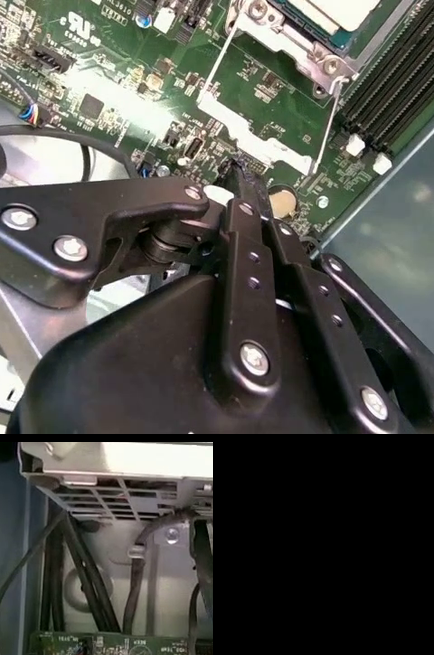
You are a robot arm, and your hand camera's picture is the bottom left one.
In this photo, does the spot at <159, 579> lie less than 600 mm from the point the shot was taken from? (Y/N) Y.
What's the distance to the spot at <18, 486> from the camera position, in mm? Reply in plain English. Estimated at 212 mm.
What's the range from the camera to the spot at <50, 546>, in mm? Reply in plain English. I'd say 242 mm.
Camera distance of the spot at <88, 560>, in mm? Reply in plain English. It's 231 mm away.
What distance separates the spot at <148, 568> from the camera, in mm? Reply in plain English. About 231 mm.
400 mm: is the spot at <174, 550> farther than that from the camera? (Y/N) N.
What's the camera depth reading for the spot at <86, 608>, in mm? Reply in plain English. I'd say 236 mm.
